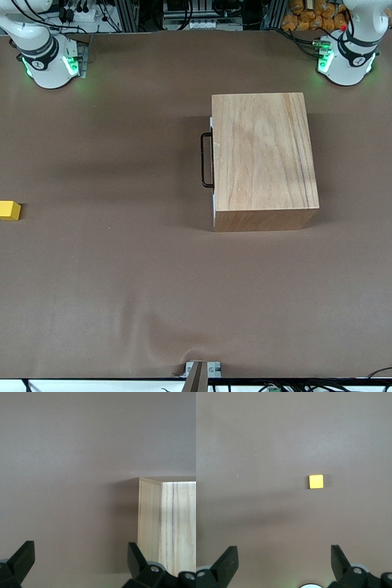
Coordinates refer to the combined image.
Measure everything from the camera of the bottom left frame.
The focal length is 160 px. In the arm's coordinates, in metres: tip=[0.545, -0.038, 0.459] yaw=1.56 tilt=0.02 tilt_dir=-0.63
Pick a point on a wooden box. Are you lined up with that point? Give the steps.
Wooden box: at (180, 523)
Where the gripper would land: (90, 494)
Error right in the image ≈ 0.244 m
Error up in the image ≈ -0.054 m
Image right, in the arm's axes = (cos(yaw), sin(yaw)) = (cos(1.56), sin(1.56)) = (0.011, 1.000)
Image up, in the arm's axes = (-sin(yaw), cos(yaw)) = (-1.000, 0.011)
Move = error right × image right + error up × image up = 0.244 × (0.011, 1.000) + (-0.054) × (-1.000, 0.011) = (0.057, 0.243) m
Target = tip + move = (0.545, -0.038) + (0.057, 0.243) = (0.602, 0.205) m
Length of the move = √(0.057² + 0.243²) = 0.250 m
Lined up (within 0.02 m)? 0.250 ≥ 0.02, so no
